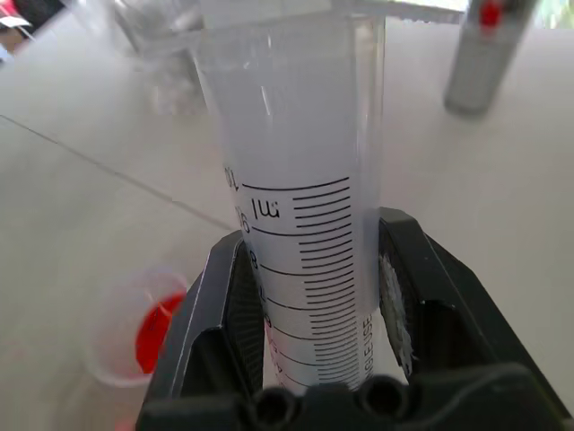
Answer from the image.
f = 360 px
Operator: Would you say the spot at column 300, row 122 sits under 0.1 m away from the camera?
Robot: yes
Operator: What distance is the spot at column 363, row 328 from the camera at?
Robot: 0.090 m
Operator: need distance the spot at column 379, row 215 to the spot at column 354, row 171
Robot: 0.016 m
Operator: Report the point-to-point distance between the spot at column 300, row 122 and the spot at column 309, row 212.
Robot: 0.017 m
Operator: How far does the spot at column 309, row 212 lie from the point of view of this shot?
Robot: 0.069 m
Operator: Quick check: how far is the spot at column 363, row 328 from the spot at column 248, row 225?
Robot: 0.041 m
